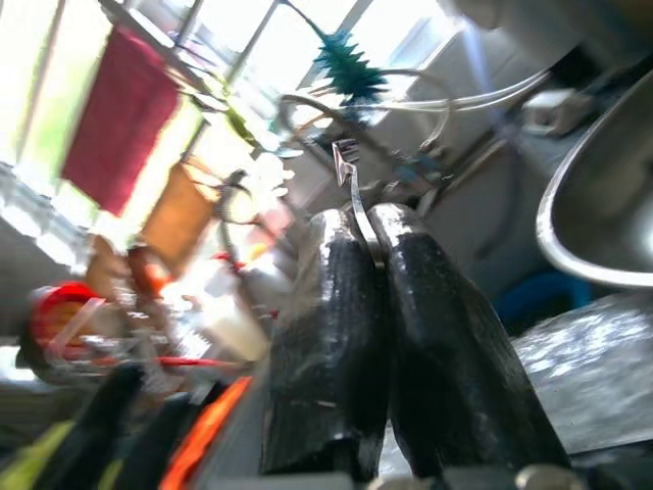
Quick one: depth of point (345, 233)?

About 7.7 centimeters.

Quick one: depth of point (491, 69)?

About 52.6 centimeters.

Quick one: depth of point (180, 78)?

About 73.2 centimeters.

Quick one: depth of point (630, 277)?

About 13.9 centimeters.

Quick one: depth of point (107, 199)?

About 90.8 centimeters.

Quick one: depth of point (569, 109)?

About 36.0 centimeters.

